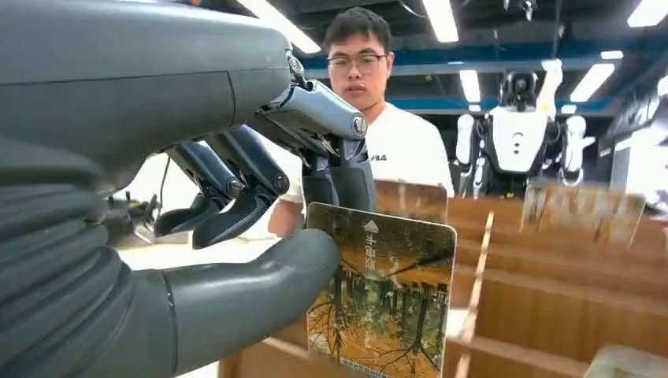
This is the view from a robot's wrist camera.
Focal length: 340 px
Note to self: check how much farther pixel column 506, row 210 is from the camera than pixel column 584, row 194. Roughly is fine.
Around 5 cm
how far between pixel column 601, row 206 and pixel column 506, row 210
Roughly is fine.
Around 6 cm
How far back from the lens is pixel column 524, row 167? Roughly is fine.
Around 177 cm
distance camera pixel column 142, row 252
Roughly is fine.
Around 50 cm
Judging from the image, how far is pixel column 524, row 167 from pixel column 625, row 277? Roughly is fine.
Around 182 cm
